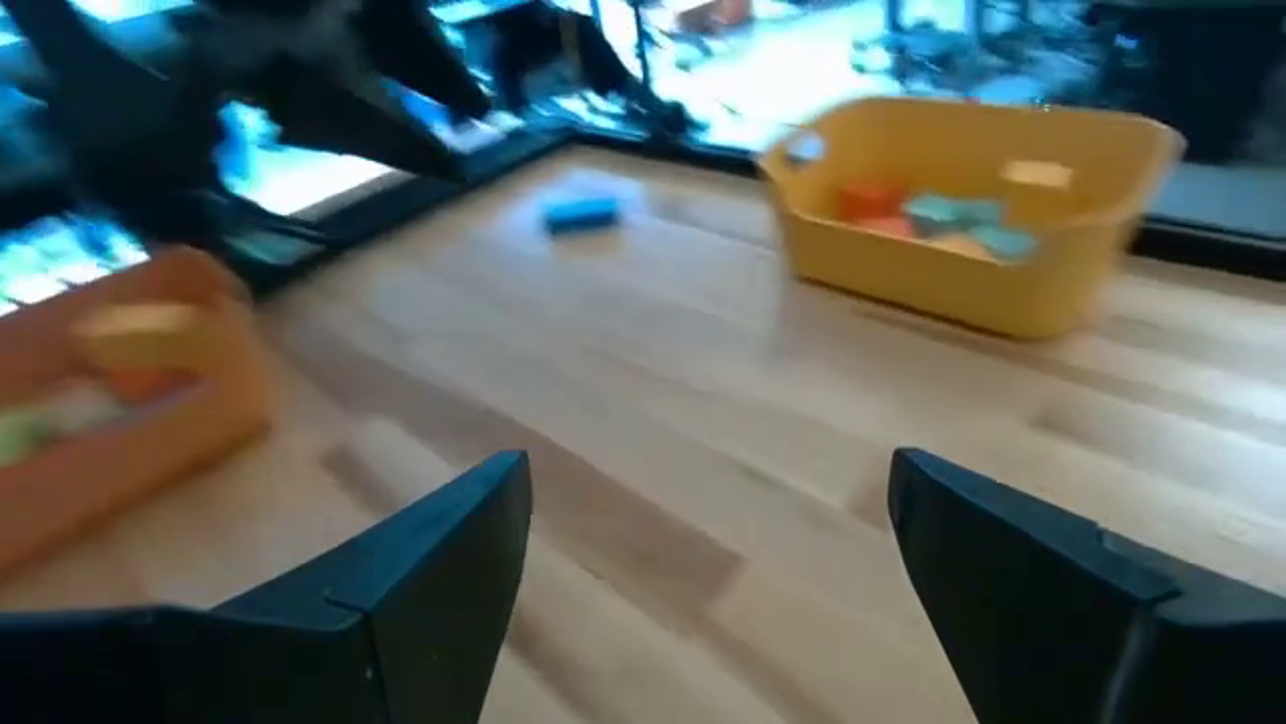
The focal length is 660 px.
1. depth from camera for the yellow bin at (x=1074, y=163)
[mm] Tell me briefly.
The yellow bin at (x=1074, y=163) appears at a camera distance of 390 millimetres.
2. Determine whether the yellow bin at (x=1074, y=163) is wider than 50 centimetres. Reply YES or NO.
NO
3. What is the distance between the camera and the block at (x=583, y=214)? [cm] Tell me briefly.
Seen from the camera, the block at (x=583, y=214) lies at a depth of 53.3 centimetres.
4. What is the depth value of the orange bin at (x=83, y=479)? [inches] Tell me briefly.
The orange bin at (x=83, y=479) is at a depth of 12.6 inches.
